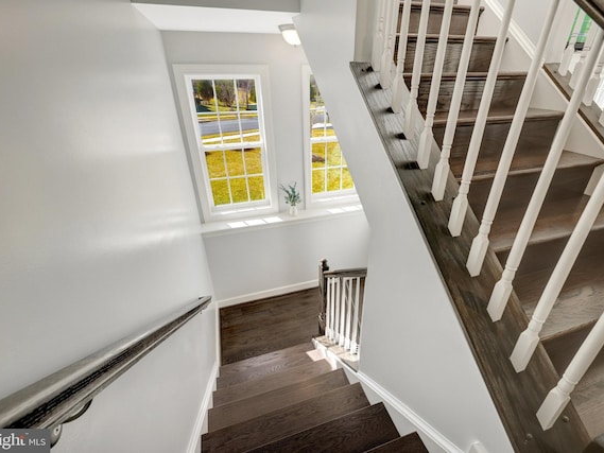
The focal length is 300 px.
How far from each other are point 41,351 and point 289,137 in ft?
9.80

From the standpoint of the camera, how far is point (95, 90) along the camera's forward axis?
1119 mm

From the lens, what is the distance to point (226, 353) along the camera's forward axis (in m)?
3.18

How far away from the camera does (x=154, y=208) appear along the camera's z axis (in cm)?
167

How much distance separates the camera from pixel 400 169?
104cm

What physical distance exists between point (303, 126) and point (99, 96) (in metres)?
2.39

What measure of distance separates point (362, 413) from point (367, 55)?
170 centimetres

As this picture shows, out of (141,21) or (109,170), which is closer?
(109,170)

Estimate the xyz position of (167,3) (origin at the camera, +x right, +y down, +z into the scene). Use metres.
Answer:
(-0.73, -1.21, 1.64)

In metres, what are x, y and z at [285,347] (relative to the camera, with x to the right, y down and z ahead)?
(-0.18, 1.31, 3.22)

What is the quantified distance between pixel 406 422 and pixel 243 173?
2.89m

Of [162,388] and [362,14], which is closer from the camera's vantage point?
[362,14]

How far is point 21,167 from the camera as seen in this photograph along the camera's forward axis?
700mm

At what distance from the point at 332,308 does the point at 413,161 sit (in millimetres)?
1851

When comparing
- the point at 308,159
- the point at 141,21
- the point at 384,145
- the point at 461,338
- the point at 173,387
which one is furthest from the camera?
the point at 308,159

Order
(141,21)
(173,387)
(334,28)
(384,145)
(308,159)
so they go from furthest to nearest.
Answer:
(308,159)
(141,21)
(173,387)
(334,28)
(384,145)

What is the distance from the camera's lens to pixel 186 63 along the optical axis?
2805 mm

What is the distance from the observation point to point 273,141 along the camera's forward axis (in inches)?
131

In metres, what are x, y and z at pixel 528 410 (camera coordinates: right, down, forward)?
(0.58, 0.47, 0.73)

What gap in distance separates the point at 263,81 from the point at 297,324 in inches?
106

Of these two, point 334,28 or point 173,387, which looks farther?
point 173,387

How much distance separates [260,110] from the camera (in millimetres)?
3212

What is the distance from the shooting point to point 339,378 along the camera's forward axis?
218 centimetres
